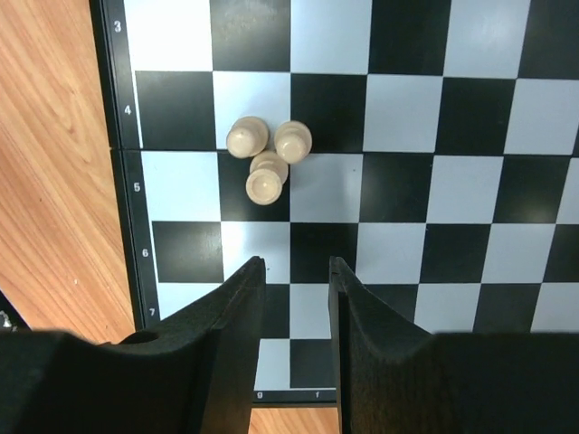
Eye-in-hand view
- What's the range from the camera to the point at (7,51)?
a: 10.7 in b: 2.8 in c: 4.4 in d: 6.8 in
- d
- In terms of distance from the camera, by what margin does the point at (514,285) exceed the point at (420,373)?
a: 5.9 in b: 12.8 in
- a
- Estimate the distance from the camera to the board @ (475,190).
a: 6.8 in b: 3.1 in c: 14.5 in d: 1.5 in
- a
- Where along the depth axis is the point at (415,138), counting from the camera?
a: 2.2 in b: 3.2 in c: 4.6 in d: 6.5 in
- d
